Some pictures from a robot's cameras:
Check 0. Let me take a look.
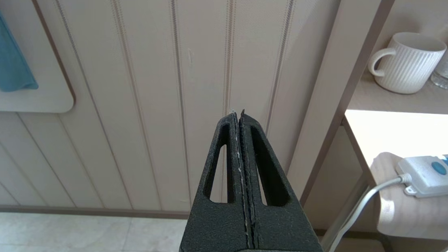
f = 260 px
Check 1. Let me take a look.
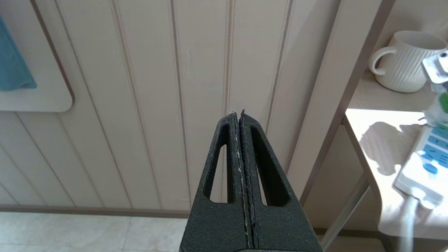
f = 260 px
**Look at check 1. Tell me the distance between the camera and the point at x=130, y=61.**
Looks like 58.3 cm.

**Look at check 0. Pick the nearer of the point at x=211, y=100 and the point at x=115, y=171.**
The point at x=211, y=100 is the nearer one.

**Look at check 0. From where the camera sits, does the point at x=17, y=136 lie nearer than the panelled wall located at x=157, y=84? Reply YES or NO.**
NO

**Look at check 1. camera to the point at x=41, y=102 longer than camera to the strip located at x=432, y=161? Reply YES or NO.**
YES

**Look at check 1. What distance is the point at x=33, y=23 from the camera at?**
51.7 cm.

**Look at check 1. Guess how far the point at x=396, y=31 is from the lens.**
Close to 51.7 cm.

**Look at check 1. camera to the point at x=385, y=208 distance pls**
It's 33.6 cm away.

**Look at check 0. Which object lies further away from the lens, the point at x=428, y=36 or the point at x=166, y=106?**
The point at x=166, y=106 is further away.

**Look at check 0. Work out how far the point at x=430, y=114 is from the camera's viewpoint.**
Somewhere near 46.1 cm.

